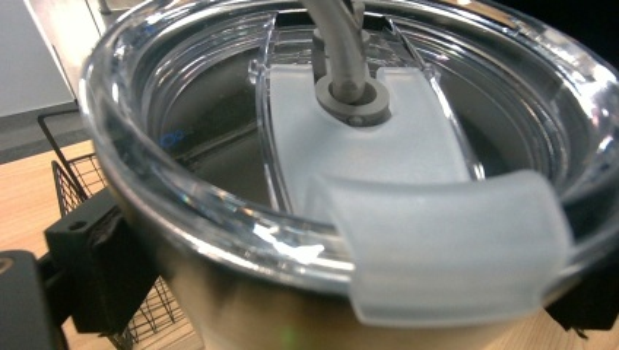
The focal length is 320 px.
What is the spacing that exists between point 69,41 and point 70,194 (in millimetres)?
2450

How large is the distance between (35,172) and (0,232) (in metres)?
0.086

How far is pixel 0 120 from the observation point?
1362mm

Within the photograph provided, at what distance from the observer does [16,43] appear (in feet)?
4.151

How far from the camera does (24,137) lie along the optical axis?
4.523 ft

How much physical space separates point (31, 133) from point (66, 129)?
13.6 centimetres

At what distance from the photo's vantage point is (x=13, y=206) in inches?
12.56

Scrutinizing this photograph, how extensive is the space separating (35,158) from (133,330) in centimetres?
27.4

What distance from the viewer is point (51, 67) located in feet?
4.518

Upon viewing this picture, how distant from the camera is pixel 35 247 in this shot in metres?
0.286

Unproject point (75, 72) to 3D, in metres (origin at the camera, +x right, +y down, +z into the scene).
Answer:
(-1.343, -0.592, 1.799)

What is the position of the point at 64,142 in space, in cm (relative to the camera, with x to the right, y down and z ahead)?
(-106.8, -14.5, 137.2)

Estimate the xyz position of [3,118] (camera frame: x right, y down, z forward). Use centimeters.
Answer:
(-132.5, -24.5, 136.4)

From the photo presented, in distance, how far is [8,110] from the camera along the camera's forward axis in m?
1.363

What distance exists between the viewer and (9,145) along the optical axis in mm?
1335

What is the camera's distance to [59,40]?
2083 mm
